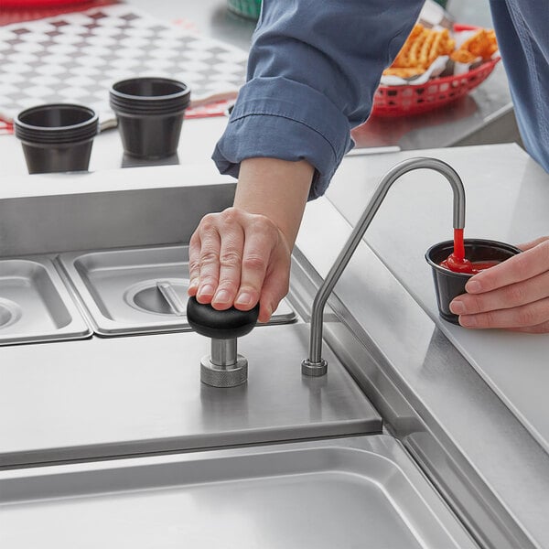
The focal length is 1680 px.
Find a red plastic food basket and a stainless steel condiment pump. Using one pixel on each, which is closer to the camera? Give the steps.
Red plastic food basket: at (428, 92), depth ~ 197.0 cm
Stainless steel condiment pump: at (356, 238), depth ~ 125.6 cm
Compare the depths: 125.6 < 197.0
Closer to the camera: stainless steel condiment pump
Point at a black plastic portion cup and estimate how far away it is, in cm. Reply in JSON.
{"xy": [459, 279], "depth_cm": 124.4}
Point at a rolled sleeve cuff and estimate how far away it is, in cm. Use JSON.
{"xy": [285, 130], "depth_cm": 135.7}
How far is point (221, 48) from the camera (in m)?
2.224
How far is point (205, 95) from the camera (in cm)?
200.6
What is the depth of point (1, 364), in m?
1.309
